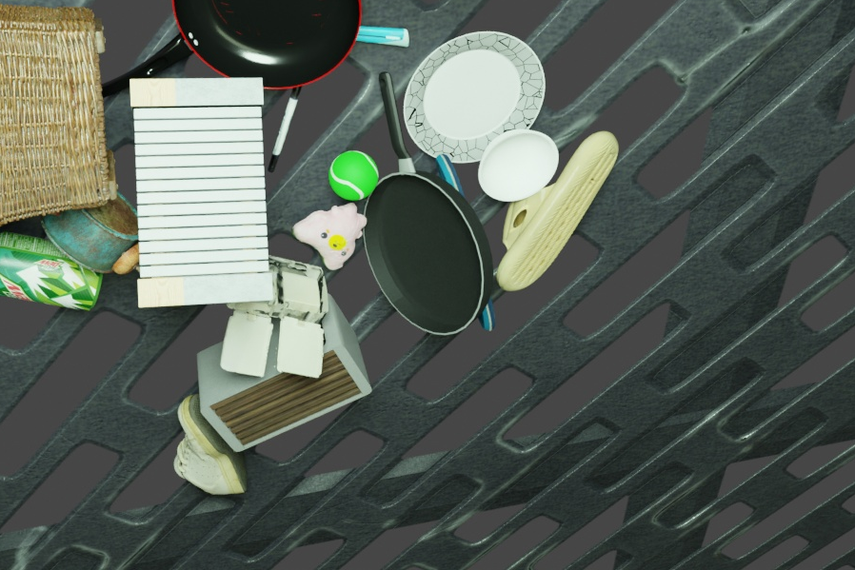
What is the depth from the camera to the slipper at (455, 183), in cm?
122.1
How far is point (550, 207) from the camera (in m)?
1.20
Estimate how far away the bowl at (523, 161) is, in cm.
117.3
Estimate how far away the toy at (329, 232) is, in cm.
121.2
